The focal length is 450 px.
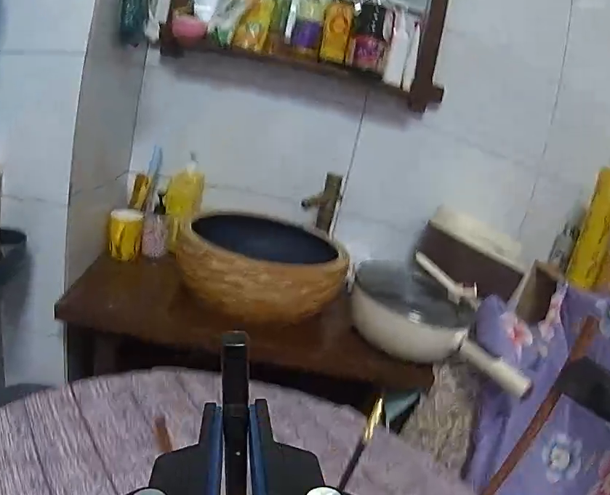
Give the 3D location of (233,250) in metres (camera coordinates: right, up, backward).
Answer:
(-0.176, -0.007, -1.088)

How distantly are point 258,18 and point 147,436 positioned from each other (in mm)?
946

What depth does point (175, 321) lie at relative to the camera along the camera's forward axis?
2.741 feet

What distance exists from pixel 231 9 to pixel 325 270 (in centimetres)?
67.7

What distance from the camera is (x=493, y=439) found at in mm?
831

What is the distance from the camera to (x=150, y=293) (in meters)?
0.918

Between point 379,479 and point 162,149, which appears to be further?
point 162,149

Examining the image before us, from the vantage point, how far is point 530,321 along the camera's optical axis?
4.339 feet

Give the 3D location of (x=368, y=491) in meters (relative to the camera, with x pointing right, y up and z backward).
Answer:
(0.096, -0.325, -0.537)

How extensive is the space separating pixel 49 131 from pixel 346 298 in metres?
0.804

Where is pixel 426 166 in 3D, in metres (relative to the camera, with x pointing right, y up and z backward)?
(0.350, 0.236, -1.233)

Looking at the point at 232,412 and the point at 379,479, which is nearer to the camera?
the point at 232,412

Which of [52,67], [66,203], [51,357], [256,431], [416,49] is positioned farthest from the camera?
[416,49]

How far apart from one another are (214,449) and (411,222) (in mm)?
1242

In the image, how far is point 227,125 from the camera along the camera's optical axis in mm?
1152

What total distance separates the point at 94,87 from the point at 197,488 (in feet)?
2.903

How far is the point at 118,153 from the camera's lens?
102.6 centimetres

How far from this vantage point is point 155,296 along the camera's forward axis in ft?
2.977

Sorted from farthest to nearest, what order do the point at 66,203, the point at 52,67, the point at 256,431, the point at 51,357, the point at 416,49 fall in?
the point at 416,49
the point at 51,357
the point at 66,203
the point at 52,67
the point at 256,431

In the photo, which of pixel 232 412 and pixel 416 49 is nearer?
pixel 232 412

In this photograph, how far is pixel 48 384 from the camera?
89.9 centimetres

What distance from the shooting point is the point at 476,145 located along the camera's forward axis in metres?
1.225

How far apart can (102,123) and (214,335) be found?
0.519 meters
